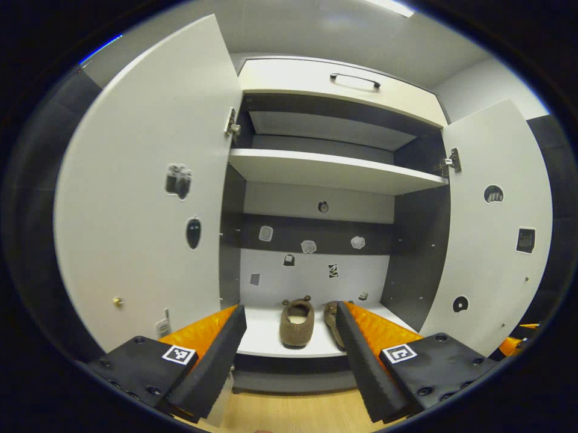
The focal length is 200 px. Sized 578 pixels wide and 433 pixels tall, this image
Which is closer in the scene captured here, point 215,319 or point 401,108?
point 215,319

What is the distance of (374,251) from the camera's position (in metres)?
0.582

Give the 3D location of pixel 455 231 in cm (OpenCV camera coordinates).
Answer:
(38.7, 3.7, 32.2)

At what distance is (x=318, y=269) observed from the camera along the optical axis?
0.579 meters

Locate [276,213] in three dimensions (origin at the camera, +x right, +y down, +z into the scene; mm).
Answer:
(-37, -11, 582)

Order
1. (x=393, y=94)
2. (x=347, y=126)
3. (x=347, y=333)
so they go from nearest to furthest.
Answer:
(x=347, y=333)
(x=393, y=94)
(x=347, y=126)

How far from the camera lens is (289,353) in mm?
345

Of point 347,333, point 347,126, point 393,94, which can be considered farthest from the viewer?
point 347,126

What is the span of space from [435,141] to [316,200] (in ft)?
1.381

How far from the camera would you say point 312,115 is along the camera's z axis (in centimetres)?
43.4

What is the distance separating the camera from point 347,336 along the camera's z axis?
10.0 cm

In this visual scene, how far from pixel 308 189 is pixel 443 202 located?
396mm

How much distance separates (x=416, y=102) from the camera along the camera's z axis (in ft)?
1.058

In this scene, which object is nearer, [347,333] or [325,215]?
[347,333]

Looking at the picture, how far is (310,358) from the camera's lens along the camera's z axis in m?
0.333

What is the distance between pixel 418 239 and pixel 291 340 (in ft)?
1.488

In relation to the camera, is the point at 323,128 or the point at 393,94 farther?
the point at 323,128

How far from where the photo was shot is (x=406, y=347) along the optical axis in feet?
0.194

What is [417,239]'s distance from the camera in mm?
461

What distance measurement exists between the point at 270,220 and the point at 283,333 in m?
0.364

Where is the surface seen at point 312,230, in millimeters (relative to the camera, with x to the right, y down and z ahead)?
(73, 47, 584)

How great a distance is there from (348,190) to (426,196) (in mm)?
248

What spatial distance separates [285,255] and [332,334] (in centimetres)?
30.5
